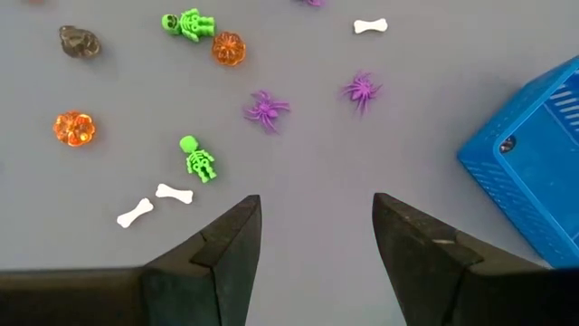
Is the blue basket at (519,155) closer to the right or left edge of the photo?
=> right
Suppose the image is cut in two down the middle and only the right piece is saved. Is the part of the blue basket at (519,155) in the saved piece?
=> yes
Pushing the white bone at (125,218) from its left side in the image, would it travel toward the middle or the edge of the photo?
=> the middle
